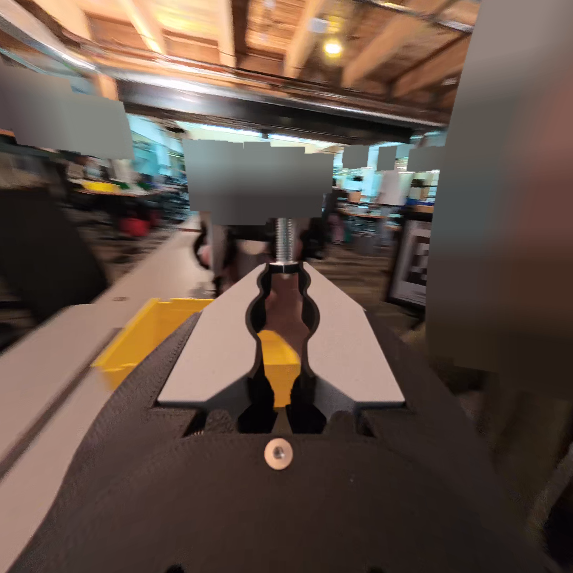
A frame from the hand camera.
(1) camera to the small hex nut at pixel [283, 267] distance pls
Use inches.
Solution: The depth is 5 in.
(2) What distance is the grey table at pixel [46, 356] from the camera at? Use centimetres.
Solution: Approximately 47 cm.
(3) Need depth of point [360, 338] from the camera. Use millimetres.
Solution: Maybe 82 mm.
